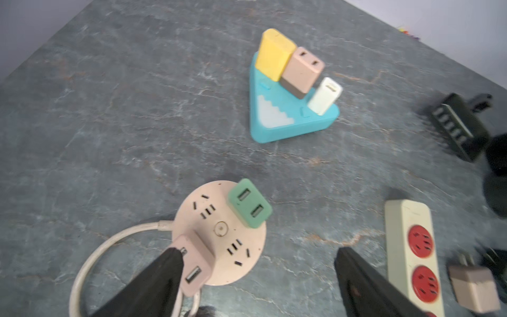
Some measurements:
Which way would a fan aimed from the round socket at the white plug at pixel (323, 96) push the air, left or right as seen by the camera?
Right.
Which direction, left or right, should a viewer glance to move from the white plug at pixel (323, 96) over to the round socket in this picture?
Left.
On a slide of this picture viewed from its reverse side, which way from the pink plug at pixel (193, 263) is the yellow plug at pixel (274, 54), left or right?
Left.
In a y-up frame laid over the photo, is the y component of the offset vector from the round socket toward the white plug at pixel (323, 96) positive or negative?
Positive.
